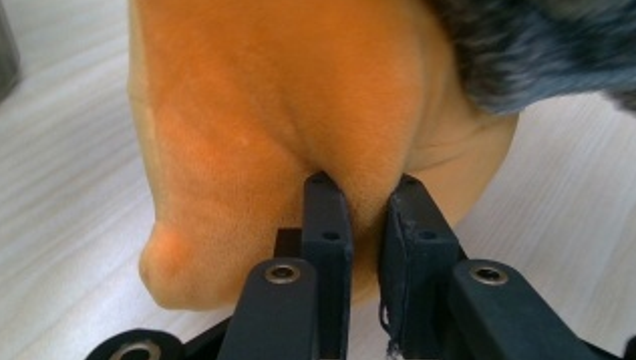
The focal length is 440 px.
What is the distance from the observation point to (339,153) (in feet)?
0.315

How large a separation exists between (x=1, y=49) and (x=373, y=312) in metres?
0.197

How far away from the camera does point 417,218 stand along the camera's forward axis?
0.084 meters

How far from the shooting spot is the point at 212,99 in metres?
0.116

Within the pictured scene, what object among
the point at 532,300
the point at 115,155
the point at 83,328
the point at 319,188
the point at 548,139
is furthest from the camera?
the point at 548,139

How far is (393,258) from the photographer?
0.283 ft

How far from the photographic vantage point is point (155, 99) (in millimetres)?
101

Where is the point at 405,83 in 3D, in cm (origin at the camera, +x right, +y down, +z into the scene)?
(2.1, -2.3, 10.5)

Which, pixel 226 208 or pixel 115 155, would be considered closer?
pixel 226 208

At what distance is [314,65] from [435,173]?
0.047 metres

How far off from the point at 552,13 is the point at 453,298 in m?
0.061

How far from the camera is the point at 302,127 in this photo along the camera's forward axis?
104mm

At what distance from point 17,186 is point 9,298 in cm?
4.9

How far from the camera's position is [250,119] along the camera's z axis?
11.9 centimetres

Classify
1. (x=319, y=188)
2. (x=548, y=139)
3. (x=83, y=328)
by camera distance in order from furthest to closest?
(x=548, y=139) > (x=83, y=328) > (x=319, y=188)

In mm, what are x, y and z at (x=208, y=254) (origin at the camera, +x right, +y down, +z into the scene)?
(-29, 20, 115)

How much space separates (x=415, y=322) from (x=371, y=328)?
90mm

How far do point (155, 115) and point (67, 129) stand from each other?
11.9 centimetres

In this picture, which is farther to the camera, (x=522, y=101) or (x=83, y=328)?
(x=83, y=328)

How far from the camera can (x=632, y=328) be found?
6.98 inches

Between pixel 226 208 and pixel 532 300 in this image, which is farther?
pixel 226 208

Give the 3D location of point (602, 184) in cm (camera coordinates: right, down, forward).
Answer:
(14.8, 0.2, 22.4)

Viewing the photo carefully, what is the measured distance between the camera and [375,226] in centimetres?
10.0
